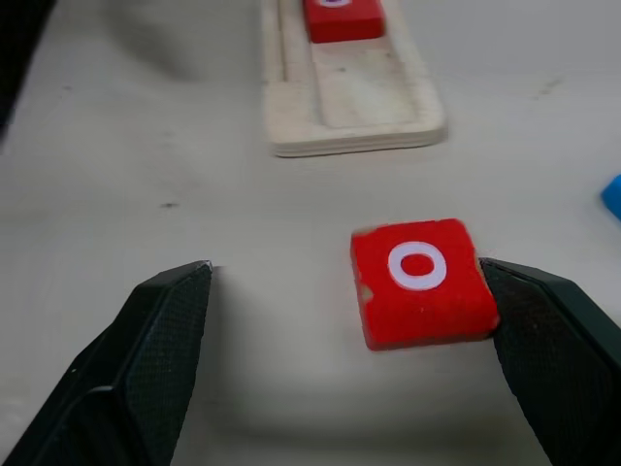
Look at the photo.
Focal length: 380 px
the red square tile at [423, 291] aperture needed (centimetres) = 2.9
